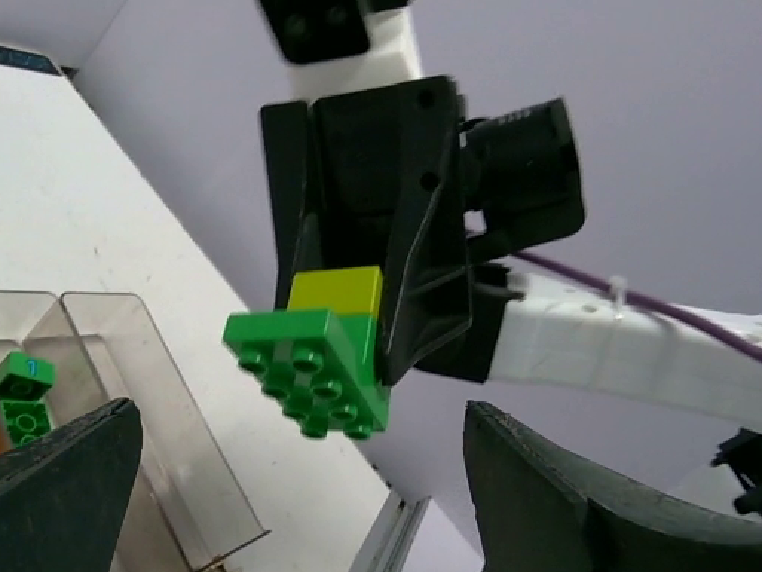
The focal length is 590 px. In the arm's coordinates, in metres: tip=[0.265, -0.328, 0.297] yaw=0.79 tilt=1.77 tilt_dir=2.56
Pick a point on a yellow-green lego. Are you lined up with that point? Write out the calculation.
Yellow-green lego: at (349, 290)
Going straight down, the gripper lands: below the picture
Offset right in the picture ≈ 0.009 m
Offset up in the picture ≈ 0.061 m
Picture right, in the arm's axes = (cos(yaw), sin(yaw)) = (cos(0.79), sin(0.79)) = (0.704, 0.710)
Picture up, in the arm's axes = (-sin(yaw), cos(yaw)) = (-0.710, 0.704)
Move = offset right × picture right + offset up × picture up = 0.009 × (0.704, 0.710) + 0.061 × (-0.710, 0.704) = (-0.037, 0.049) m
Goal = tip + move = (0.265, -0.328) + (-0.037, 0.049) = (0.228, -0.279) m
Length of the move = √((-0.037)² + 0.049²) = 0.061 m
Lined up (within 0.02 m)? 0.061 ≥ 0.02, so no
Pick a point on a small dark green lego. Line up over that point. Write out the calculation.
Small dark green lego: at (23, 378)
Going straight down, the gripper lands: below the picture
Offset right in the picture ≈ -0.042 m
Offset up in the picture ≈ 0.198 m
Picture right, in the arm's axes = (cos(yaw), sin(yaw)) = (cos(0.79), sin(0.79)) = (0.704, 0.710)
Picture up, in the arm's axes = (-sin(yaw), cos(yaw)) = (-0.710, 0.704)
Move = offset right × picture right + offset up × picture up = -0.042 × (0.704, 0.710) + 0.198 × (-0.710, 0.704) = (-0.170, 0.110) m
Goal = tip + move = (0.265, -0.328) + (-0.170, 0.110) = (0.095, -0.218) m
Length of the move = √((-0.170)² + 0.110²) = 0.202 m
Lined up already (within 0.02 m)? 0.202 ≥ 0.02, so no
